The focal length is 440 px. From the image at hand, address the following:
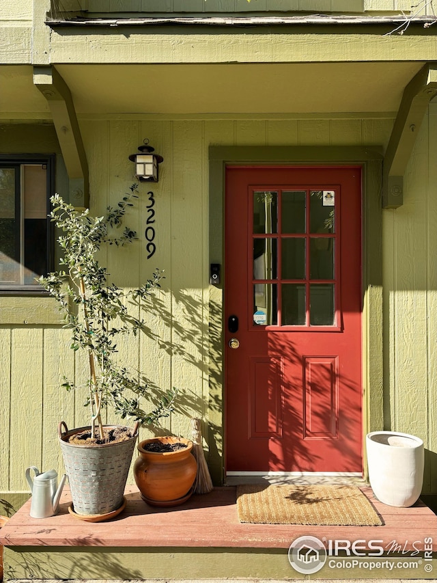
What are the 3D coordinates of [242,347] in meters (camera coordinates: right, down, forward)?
(0.16, 0.37, 2.89)

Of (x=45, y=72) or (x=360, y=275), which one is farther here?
(x=360, y=275)

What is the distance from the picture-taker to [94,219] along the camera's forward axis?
2779mm

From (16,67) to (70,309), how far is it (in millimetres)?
1400

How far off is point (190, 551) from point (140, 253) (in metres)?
1.71

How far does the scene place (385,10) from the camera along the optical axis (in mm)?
2723

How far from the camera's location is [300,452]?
114 inches

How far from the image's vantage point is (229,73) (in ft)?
7.61

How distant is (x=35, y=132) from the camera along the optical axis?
110 inches

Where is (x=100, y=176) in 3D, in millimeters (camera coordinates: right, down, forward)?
(-763, -743, 2828)

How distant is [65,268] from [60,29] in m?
1.33

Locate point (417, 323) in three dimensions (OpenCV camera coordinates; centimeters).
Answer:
(128, 21, 280)

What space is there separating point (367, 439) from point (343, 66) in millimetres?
2078

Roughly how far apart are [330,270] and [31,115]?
219 centimetres

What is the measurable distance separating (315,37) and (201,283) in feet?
4.92

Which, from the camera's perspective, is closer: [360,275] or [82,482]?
[82,482]

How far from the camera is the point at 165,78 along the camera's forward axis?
94.0 inches

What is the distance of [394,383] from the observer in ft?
9.18

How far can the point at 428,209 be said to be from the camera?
2805 millimetres

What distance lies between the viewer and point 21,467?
2.80 metres

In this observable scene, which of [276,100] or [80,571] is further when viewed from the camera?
[276,100]
